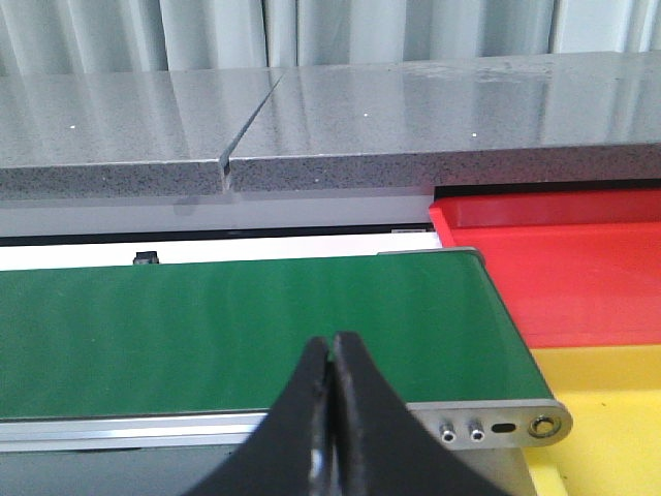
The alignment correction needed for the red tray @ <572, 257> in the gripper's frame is 23 centimeters right and 12 centimeters down.
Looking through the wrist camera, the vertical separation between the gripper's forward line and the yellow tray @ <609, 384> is 14 centimeters down.
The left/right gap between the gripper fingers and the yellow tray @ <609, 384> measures 18 centimeters right.
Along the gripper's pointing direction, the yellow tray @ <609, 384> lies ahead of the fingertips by 19 centimeters.
